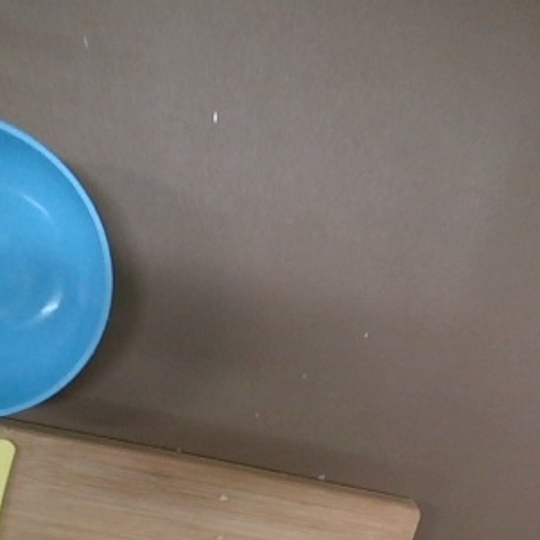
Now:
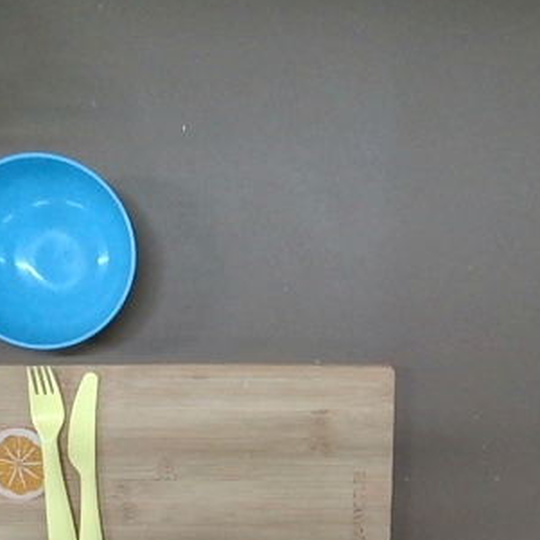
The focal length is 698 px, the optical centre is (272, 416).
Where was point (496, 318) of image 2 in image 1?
out of view
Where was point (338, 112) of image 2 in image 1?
[438, 152]
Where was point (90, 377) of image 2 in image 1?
[4, 446]
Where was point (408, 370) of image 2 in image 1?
[432, 509]
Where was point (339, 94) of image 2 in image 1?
[448, 127]
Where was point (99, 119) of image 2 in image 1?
[89, 68]
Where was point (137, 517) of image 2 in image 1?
out of view
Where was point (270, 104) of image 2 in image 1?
[347, 116]
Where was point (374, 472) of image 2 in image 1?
out of view
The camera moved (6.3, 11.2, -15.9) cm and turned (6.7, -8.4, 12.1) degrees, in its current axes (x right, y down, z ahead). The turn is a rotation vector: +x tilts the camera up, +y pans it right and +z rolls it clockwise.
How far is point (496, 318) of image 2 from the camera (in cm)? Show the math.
Same point in image 1: out of view, so can't triangulate
Estimated depth ≈ 54.4 cm
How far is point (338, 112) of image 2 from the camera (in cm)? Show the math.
Same point in image 1: (438, 152)
Lens distortion: small
Without the rotation = (438, 152) rotated by (-6.7, 8.4, -12.1) degrees = (489, 194)
Parallax in x = 489 - 338 = 151 px
Pixels from centre = 489 - 272 = 217 px
Depth = (focal length × move right - pixels from centre × move ahead) / parallax = (698 × 6.3 - 217 × (-15.9)) / 151 = (4397.4 - (-3450.3)) / 151 = 7847.7 / 151 = 52.0 cm
